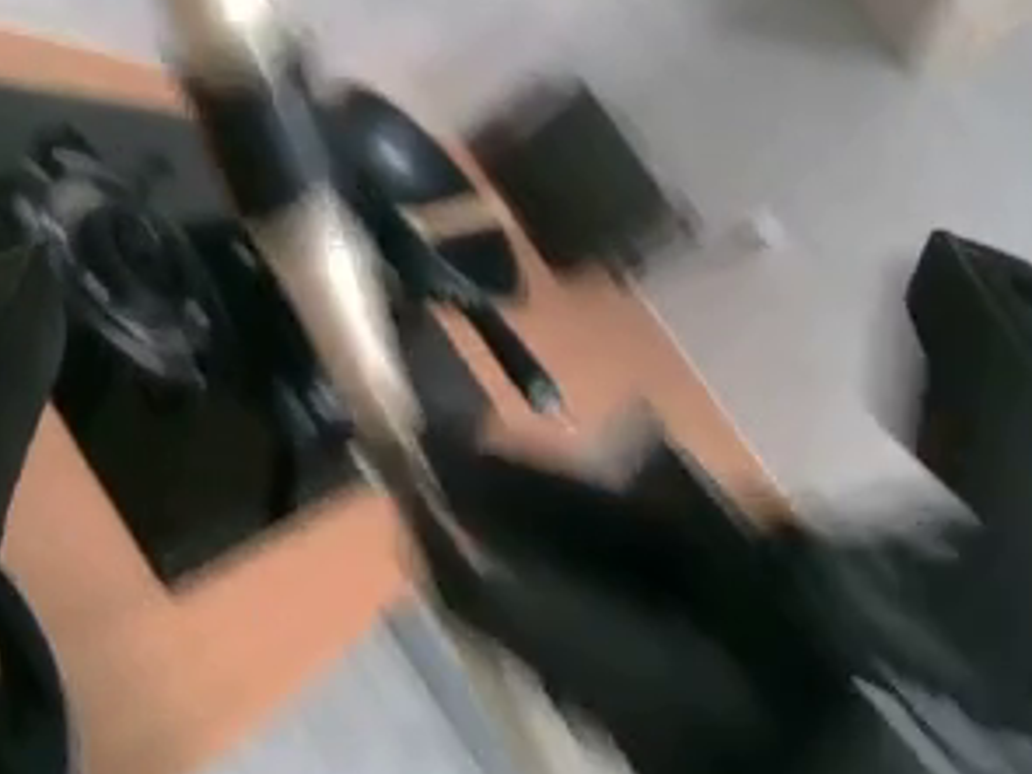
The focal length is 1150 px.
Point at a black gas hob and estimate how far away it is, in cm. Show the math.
Location: (190, 397)
Opposite edges: (16, 89), (279, 523)
Span in pixels = sqrt((279 - 16)^2 + (523 - 89)^2) = 507 px
True span: about 38.0 cm
Depth = focal length * true span / span in pixels = 1150 * 38.0 / 507 = 86.2 cm
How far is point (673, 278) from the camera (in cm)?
209.5
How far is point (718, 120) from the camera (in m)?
2.065
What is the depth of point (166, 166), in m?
0.958
